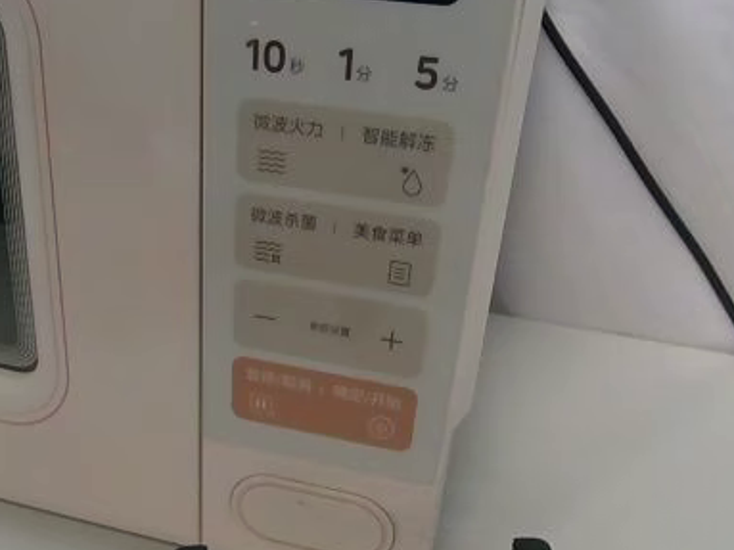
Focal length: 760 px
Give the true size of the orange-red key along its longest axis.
Around 5.8 cm.
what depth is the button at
Around 25.1 cm.
